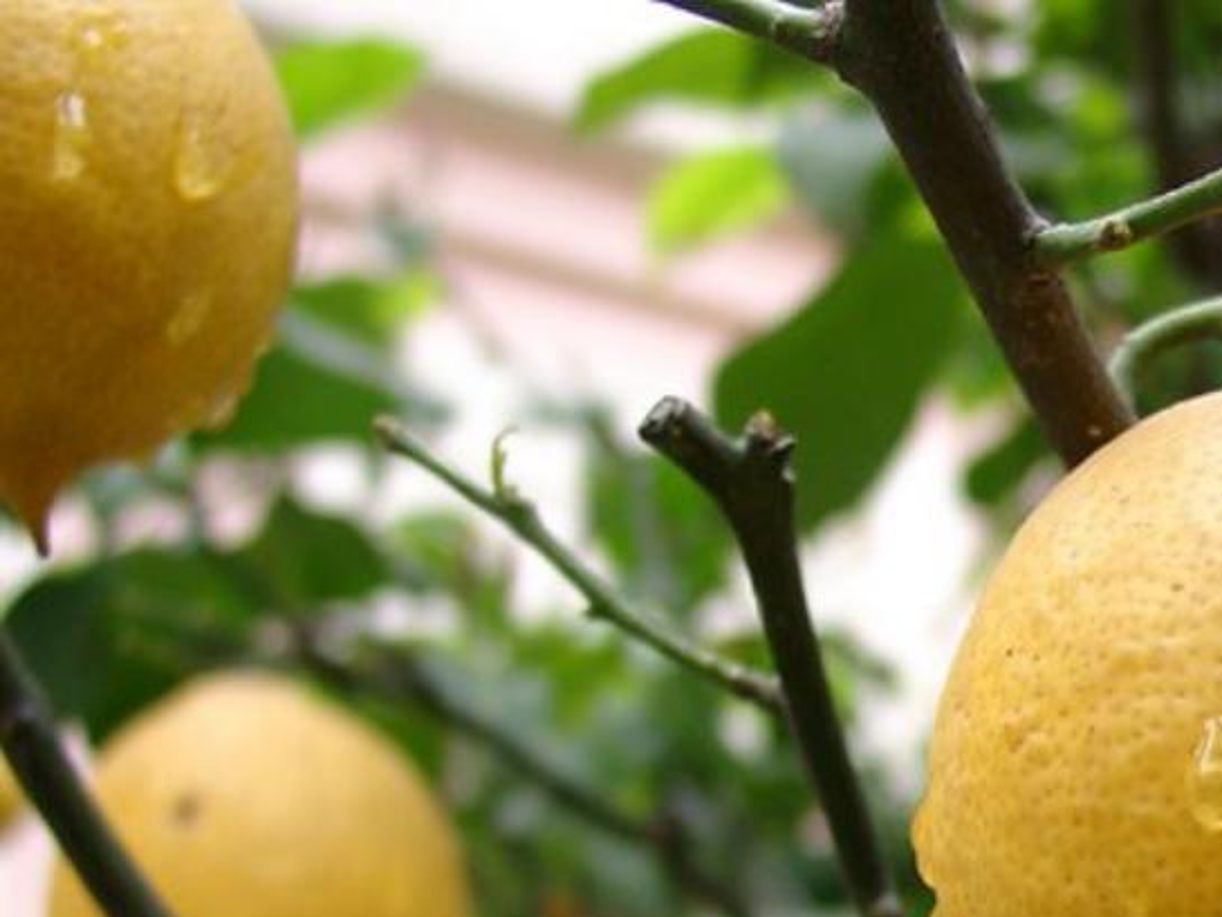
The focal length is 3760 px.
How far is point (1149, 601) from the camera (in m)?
0.333
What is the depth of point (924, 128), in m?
0.344
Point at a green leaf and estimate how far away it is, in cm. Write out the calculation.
Location: (850, 368)
Edges: (797, 516), (929, 241)
Size in the image = sqrt((929 - 797)^2 + (516 - 241)^2) = 305 px
Real size ≈ 4.3 cm
Depth = focal length * real size / size in the image = 3760 * 4.3 / 305 = 53.0 cm
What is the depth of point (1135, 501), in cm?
34.1
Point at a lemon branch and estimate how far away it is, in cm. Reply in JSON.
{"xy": [859, 859], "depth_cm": 41.5}
